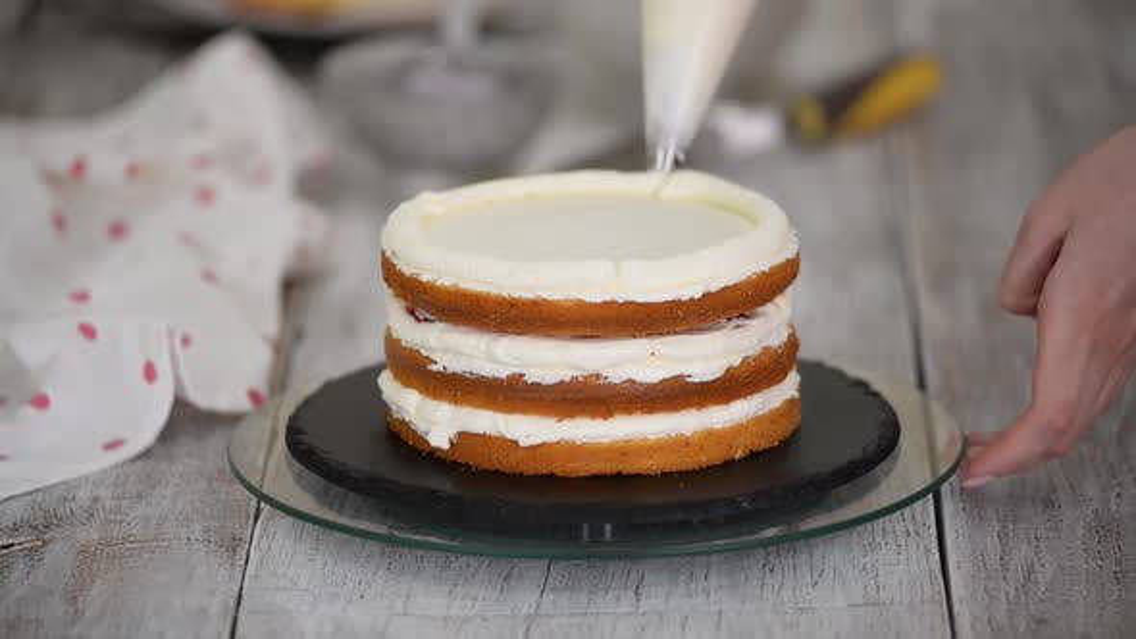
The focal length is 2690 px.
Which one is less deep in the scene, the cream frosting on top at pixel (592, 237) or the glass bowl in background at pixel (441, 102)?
The cream frosting on top.
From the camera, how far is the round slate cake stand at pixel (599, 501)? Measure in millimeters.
1040 mm.
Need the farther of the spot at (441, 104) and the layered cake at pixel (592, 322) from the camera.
The spot at (441, 104).
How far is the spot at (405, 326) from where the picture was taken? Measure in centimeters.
110.5 cm.
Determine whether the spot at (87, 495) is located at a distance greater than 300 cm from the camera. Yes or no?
No.
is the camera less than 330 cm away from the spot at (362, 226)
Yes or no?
Yes.
